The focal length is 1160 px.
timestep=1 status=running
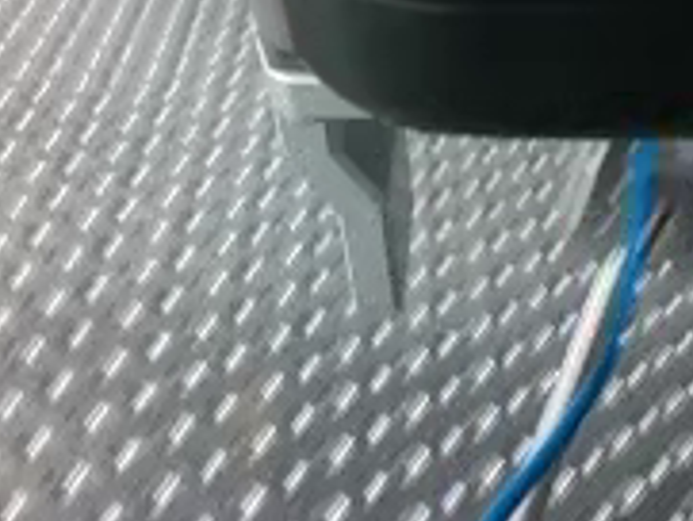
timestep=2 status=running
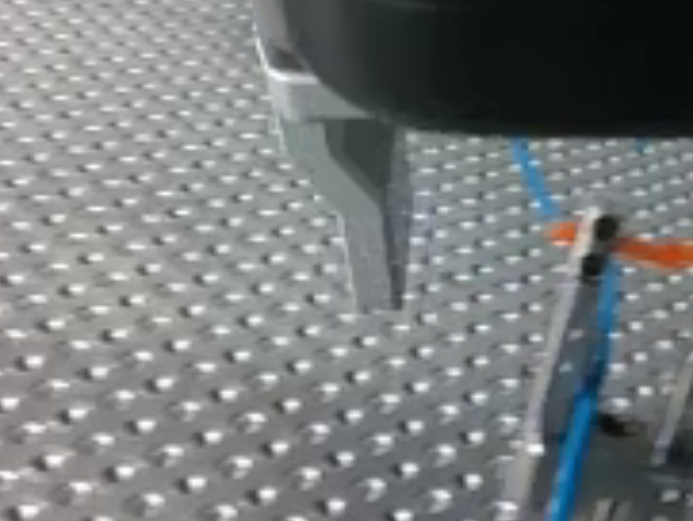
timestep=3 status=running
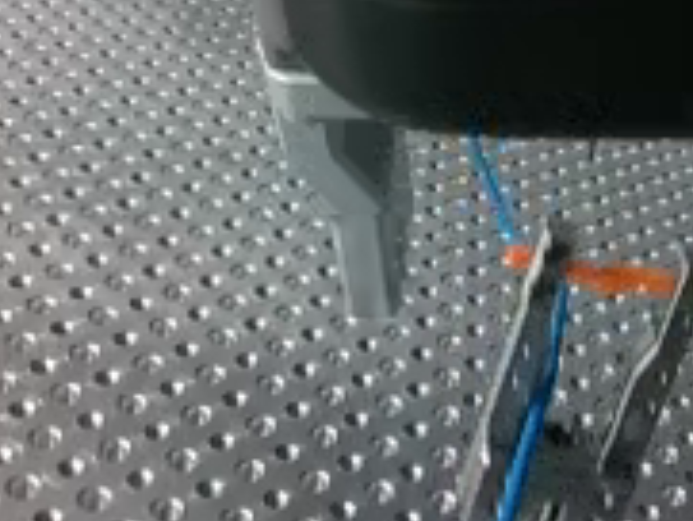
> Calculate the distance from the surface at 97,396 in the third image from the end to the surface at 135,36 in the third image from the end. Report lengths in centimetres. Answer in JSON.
{"value_cm": 20.2}
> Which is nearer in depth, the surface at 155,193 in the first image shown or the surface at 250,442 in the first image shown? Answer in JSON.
{"value": "surface at 250,442 in the first image shown"}
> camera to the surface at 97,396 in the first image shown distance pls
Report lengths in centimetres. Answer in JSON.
{"value_cm": 30.6}
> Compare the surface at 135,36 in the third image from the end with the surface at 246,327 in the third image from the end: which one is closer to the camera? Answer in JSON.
{"value": "surface at 246,327 in the third image from the end"}
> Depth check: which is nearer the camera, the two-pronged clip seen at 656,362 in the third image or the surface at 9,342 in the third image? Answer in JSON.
{"value": "two-pronged clip seen at 656,362 in the third image"}
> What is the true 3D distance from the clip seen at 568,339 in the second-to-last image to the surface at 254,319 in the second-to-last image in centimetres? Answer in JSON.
{"value_cm": 24.4}
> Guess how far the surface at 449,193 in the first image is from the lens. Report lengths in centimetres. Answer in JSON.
{"value_cm": 41.6}
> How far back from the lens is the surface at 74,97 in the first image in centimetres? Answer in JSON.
{"value_cm": 42.0}
